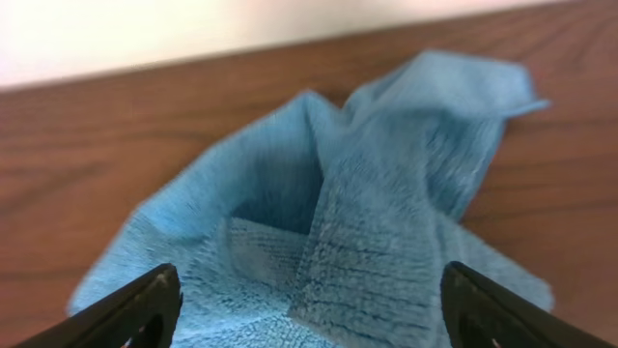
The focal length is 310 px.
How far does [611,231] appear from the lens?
0.177 metres

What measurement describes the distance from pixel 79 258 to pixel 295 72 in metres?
0.164

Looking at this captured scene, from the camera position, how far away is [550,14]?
23.2 centimetres

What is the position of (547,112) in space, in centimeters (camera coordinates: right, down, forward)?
(15.8, -3.9, 20.3)

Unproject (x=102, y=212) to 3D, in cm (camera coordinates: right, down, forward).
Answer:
(-11.2, 2.2, 17.1)

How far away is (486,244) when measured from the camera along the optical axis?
172 millimetres

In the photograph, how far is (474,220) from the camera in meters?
0.177

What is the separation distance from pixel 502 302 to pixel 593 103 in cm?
21.4

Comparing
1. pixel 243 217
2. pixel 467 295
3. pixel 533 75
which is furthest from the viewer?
pixel 533 75

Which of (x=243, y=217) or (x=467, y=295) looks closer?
(x=467, y=295)

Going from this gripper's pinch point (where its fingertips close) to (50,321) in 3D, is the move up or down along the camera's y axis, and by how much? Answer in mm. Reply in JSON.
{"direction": "down", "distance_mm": 38}

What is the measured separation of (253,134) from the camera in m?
0.180

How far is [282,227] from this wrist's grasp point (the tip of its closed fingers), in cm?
7.6

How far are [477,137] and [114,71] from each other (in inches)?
9.18

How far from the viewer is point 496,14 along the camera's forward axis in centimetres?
22.9

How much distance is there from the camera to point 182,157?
18.4 centimetres

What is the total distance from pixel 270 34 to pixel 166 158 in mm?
105

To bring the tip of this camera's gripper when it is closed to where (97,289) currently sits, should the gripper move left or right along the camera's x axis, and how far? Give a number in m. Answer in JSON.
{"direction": "left", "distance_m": 0.102}

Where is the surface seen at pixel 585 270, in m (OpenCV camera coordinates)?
(0.152, 0.053, 0.169)

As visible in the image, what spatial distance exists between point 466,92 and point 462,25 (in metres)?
0.064

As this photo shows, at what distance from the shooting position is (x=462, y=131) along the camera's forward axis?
0.186 metres

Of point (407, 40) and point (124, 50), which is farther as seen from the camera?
point (407, 40)

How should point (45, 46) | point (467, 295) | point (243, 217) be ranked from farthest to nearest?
point (45, 46)
point (243, 217)
point (467, 295)

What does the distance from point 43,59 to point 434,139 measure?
0.809 ft

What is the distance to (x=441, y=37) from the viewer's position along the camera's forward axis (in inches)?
8.69

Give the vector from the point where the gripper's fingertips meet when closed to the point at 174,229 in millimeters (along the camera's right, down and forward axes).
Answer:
(-67, -6, 65)

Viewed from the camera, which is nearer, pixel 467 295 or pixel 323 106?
pixel 467 295
